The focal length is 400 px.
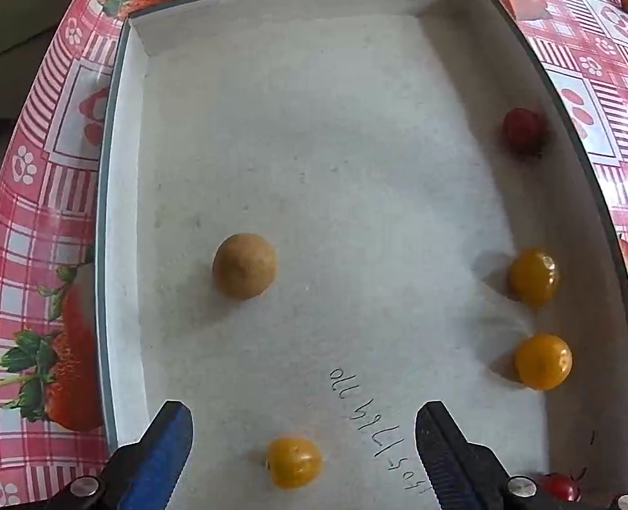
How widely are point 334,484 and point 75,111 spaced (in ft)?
0.75

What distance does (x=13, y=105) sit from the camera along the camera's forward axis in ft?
2.45

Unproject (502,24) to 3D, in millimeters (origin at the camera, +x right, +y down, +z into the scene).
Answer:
(105, -134, 179)

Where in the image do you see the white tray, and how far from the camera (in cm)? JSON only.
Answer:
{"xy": [120, 186], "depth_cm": 16.4}

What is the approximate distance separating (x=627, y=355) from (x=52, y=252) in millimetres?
263

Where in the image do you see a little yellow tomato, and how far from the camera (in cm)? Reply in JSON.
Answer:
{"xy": [294, 463], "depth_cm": 12.7}

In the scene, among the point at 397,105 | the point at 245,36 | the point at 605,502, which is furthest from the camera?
the point at 245,36

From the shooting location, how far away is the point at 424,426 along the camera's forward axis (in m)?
0.10

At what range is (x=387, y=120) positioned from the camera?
0.19 m

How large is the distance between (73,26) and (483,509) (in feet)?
0.93

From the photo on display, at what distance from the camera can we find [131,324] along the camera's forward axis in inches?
6.08

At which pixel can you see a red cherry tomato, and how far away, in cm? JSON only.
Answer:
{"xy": [561, 487], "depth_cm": 11.9}

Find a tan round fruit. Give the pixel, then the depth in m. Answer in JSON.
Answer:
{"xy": [243, 265], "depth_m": 0.144}

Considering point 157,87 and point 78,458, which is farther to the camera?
point 157,87

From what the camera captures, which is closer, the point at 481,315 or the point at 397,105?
the point at 481,315

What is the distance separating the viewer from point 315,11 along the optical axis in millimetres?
207

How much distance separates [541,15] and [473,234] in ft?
0.68

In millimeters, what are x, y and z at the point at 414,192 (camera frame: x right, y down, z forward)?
(45, -29, 175)

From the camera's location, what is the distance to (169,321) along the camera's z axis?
0.531 feet

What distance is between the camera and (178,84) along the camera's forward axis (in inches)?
7.95

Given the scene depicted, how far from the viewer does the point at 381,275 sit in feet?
0.54
